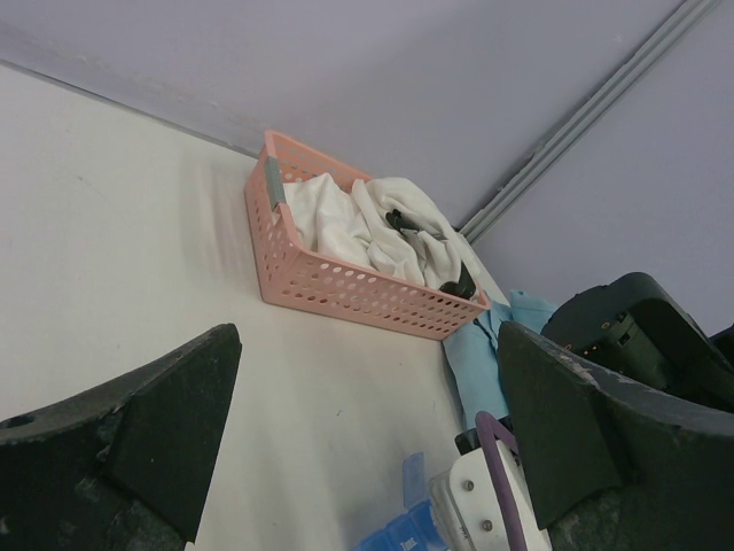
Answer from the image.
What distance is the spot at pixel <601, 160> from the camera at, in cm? 81.6
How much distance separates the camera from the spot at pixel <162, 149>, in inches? 20.0
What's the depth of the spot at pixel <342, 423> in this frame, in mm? 397
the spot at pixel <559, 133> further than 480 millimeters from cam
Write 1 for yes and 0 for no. 1
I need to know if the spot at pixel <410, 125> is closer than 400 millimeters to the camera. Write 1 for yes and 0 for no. 0
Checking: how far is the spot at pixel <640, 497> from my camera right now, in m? 0.070
